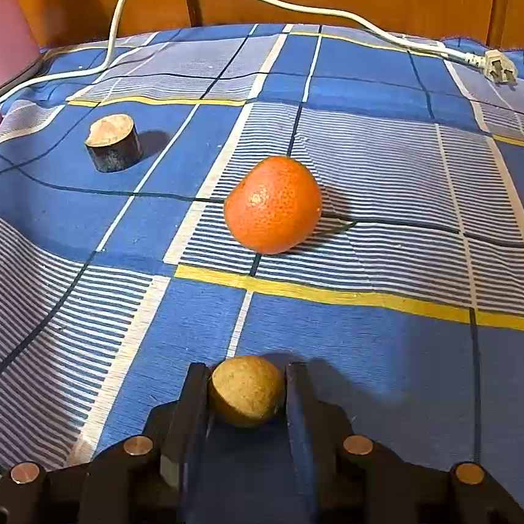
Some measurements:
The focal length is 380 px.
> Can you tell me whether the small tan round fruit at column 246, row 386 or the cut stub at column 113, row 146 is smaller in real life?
the small tan round fruit
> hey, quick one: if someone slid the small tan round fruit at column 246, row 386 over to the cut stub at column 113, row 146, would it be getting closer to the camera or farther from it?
farther
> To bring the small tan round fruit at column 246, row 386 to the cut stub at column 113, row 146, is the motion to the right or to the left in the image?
left
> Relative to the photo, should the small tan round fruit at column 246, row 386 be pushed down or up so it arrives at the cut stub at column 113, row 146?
up
